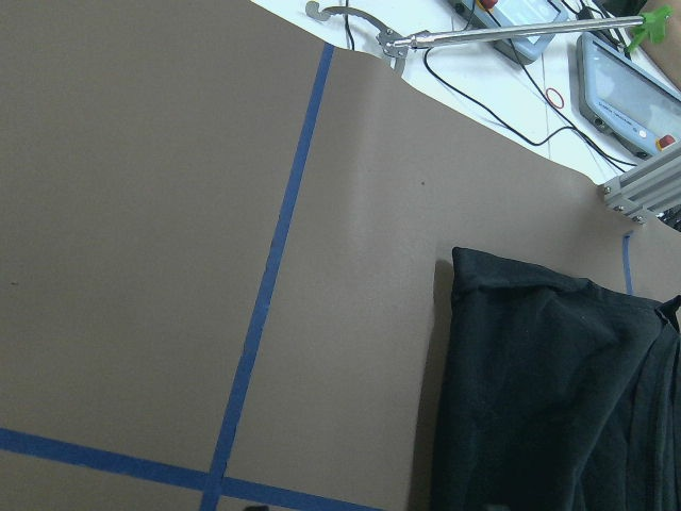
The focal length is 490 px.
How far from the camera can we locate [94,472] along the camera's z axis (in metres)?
0.267

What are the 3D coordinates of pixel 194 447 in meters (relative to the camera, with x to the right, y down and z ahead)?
(-0.087, 0.112, 0.293)

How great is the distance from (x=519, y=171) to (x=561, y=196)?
6.0 cm

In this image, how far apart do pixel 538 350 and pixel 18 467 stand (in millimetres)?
387

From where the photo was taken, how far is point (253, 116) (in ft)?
1.335

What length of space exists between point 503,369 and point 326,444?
166 millimetres

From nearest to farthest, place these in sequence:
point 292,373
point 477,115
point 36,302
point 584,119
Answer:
1. point 36,302
2. point 292,373
3. point 477,115
4. point 584,119

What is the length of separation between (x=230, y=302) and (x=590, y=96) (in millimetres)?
788

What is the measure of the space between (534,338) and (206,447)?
0.294 metres

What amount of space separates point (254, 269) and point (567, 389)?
0.939ft

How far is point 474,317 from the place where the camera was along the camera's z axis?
413mm

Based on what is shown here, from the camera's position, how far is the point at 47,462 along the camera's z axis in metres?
0.259

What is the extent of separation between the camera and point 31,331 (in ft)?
0.915

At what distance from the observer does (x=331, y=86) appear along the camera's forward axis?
46.0 centimetres

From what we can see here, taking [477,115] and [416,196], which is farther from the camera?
[477,115]

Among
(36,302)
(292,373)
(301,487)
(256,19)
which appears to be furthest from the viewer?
(256,19)

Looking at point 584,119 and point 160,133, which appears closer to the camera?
point 160,133

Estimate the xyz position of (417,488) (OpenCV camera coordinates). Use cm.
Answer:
(5.3, 16.0, 34.5)

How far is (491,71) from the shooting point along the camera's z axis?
78.8cm

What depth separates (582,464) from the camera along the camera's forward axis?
0.392 m

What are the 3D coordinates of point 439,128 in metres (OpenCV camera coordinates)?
(0.101, -0.133, 0.507)

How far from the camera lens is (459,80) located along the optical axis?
73.8 centimetres

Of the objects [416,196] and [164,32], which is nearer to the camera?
[164,32]
